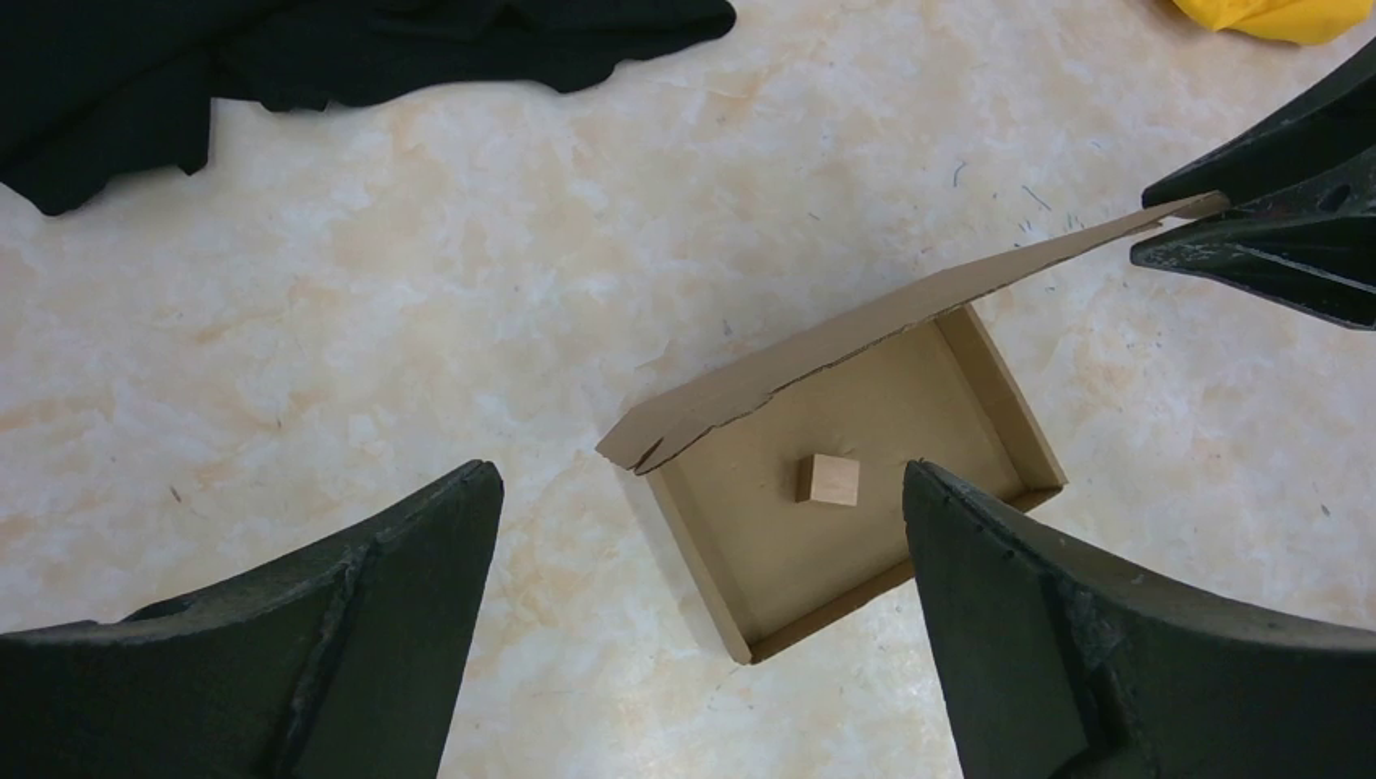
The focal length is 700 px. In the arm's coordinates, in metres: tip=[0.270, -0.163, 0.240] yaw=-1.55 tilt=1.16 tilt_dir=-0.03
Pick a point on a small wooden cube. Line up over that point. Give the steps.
Small wooden cube: at (828, 474)
Going straight down, the gripper lands at: (647, 548)
Offset right in the image ≈ 0.090 m
Offset up in the image ≈ 0.036 m
Image right, in the arm's axes = (cos(yaw), sin(yaw)) = (cos(-1.55), sin(-1.55)) = (0.021, -1.000)
Image up, in the arm's axes = (-sin(yaw), cos(yaw)) = (1.000, 0.021)
Move = offset right × image right + offset up × image up = 0.090 × (0.021, -1.000) + 0.036 × (1.000, 0.021) = (0.038, -0.089) m
Target = tip + move = (0.270, -0.163) + (0.038, -0.089) = (0.308, -0.252) m
Length of the move = √(0.038² + (-0.089)²) = 0.097 m
Lined up already (within 0.02 m)? 0.097 ≥ 0.02, so no
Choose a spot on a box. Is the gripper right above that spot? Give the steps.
Box: at (881, 390)
Going straight down, the gripper lands at: (647, 548)
Offset right in the image ≈ 0.131 m
Offset up in the image ≈ 0.090 m
Image right, in the arm's axes = (cos(yaw), sin(yaw)) = (cos(-1.55), sin(-1.55)) = (0.021, -1.000)
Image up, in the arm's axes = (-sin(yaw), cos(yaw)) = (1.000, 0.021)
Move = offset right × image right + offset up × image up = 0.131 × (0.021, -1.000) + 0.090 × (1.000, 0.021) = (0.093, -0.129) m
Target = tip + move = (0.270, -0.163) + (0.093, -0.129) = (0.363, -0.292) m
Length of the move = √(0.093² + (-0.129)²) = 0.159 m
Lined up (within 0.02 m)? 0.159 ≥ 0.02, so no
